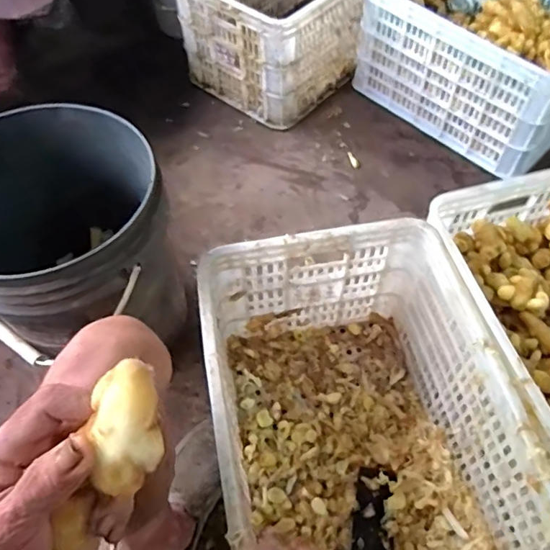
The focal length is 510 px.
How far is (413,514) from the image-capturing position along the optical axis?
2.478 ft

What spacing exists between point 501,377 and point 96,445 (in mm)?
513

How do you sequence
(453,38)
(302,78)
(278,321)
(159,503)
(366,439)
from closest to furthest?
(159,503) → (366,439) → (278,321) → (453,38) → (302,78)

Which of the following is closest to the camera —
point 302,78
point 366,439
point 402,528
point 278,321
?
point 402,528

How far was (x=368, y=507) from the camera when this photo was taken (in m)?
0.765

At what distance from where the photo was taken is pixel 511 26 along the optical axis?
3.774 feet

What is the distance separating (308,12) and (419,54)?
277 mm

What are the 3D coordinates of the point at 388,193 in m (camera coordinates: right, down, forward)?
(0.274, -0.197, 1.212)

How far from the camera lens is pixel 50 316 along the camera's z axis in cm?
68.3

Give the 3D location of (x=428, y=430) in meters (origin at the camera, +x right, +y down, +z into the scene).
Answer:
(0.255, 0.258, 0.831)

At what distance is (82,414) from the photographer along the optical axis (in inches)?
11.73

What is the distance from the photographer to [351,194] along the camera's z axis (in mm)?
1191

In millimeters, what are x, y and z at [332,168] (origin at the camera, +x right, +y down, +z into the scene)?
(141, -257, 1221)

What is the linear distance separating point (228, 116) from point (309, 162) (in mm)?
256

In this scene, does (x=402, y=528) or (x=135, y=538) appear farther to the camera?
(x=402, y=528)

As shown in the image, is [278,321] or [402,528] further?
[278,321]

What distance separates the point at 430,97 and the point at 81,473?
1188 mm

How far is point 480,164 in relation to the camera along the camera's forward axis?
121.3 centimetres

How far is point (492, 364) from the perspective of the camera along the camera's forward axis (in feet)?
2.077

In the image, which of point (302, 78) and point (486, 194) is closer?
point (486, 194)

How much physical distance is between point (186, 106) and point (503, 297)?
0.956m

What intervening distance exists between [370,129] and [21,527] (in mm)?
1211

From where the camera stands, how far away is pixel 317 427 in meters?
0.855
